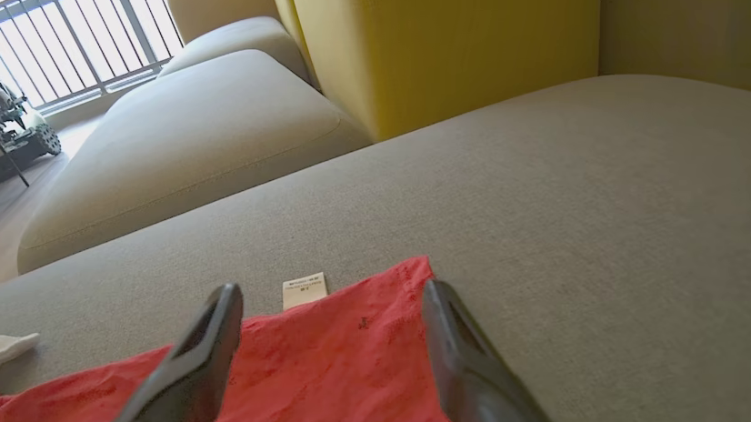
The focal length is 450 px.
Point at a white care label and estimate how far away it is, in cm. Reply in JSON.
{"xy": [305, 290], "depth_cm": 27.0}
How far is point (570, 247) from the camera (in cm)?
24.5
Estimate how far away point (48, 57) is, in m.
3.562
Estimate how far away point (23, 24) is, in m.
3.416
